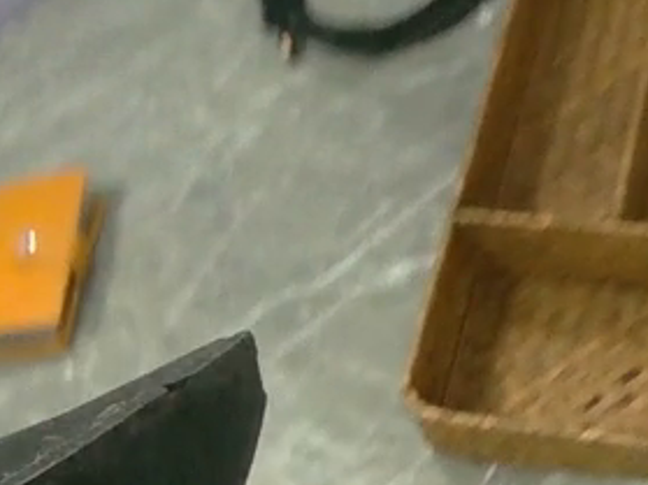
Find the depth of pixel (572, 15).
(1) 17.0 cm
(2) 112.8 cm
(3) 31.9 cm
(4) 60.0 cm
4
What's the depth to pixel (449, 300)?
(1) 73.9 cm
(2) 49.9 cm
(3) 109.6 cm
2
Where along the depth axis is pixel (275, 170), counting from the camera?
(1) 34.0 cm
(2) 18.3 cm
(3) 63.3 cm
(4) 9.8 cm
3
